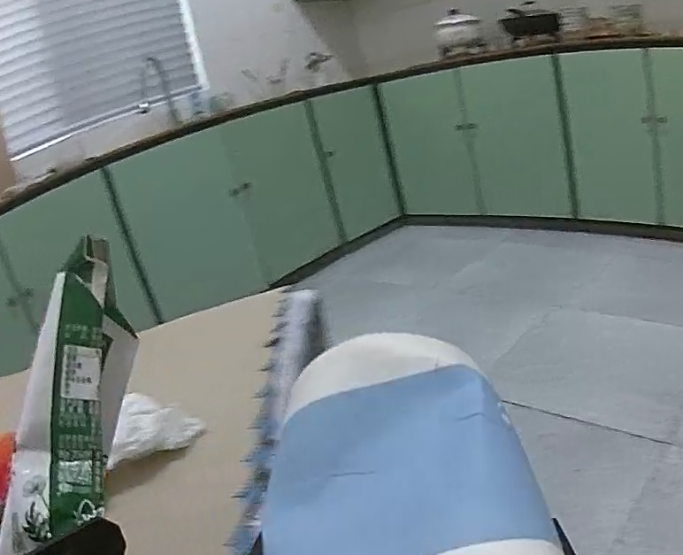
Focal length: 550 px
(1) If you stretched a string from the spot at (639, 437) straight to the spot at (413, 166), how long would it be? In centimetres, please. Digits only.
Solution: 190.2
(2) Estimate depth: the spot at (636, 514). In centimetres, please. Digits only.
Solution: 73.6
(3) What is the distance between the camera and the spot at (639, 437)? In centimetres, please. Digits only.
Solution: 90.4
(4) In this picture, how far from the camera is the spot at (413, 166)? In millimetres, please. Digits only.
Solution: 2595
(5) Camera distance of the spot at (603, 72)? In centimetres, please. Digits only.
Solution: 174.5
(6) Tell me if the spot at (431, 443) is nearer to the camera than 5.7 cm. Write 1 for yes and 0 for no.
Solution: 0
